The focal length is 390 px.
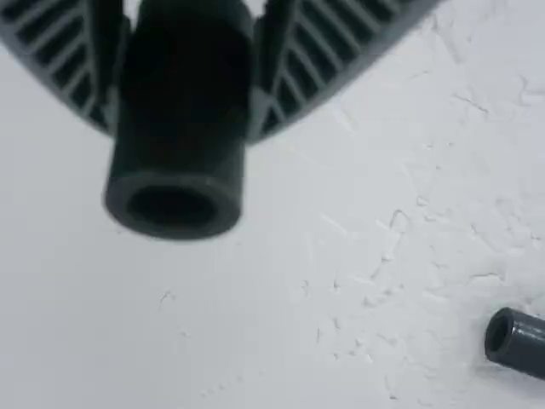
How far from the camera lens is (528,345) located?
0.665ft

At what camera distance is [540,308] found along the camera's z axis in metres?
0.226

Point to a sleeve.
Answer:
(174, 170)

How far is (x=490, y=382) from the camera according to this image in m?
0.220
